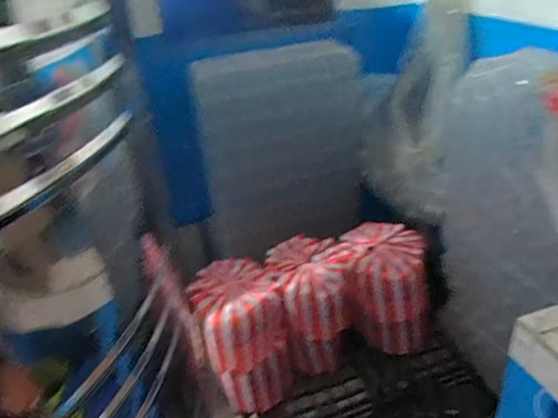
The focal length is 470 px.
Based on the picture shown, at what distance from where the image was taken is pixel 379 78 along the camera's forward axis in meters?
1.816

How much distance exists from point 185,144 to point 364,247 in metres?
0.800

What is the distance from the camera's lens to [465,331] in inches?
63.96

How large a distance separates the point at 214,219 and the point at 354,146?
0.681 m

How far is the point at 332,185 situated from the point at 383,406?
2.891 feet

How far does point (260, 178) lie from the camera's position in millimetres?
2051

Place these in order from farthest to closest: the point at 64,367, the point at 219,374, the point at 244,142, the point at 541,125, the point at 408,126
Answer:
the point at 244,142 > the point at 408,126 > the point at 219,374 > the point at 541,125 > the point at 64,367

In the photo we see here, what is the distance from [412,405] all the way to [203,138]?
4.086 feet

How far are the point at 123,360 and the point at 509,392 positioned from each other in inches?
34.10

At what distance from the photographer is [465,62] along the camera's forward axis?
1607 mm

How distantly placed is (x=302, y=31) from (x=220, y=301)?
1225 millimetres

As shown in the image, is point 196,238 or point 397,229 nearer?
point 397,229

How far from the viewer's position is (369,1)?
2.340 meters

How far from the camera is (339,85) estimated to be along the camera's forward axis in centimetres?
178.1

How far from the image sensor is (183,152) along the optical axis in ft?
6.180

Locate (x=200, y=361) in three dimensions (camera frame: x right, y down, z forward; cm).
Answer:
(-26.7, 51.9, 161.5)

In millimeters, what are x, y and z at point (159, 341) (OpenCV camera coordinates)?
(-172, 192, 685)

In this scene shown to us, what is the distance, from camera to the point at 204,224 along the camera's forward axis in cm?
207.2

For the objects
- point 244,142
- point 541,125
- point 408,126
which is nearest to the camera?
point 541,125

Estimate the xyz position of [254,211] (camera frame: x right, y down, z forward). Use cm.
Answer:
(-11.1, 1.2, 211.8)

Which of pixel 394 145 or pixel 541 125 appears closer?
pixel 541 125

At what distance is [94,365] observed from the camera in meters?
0.619
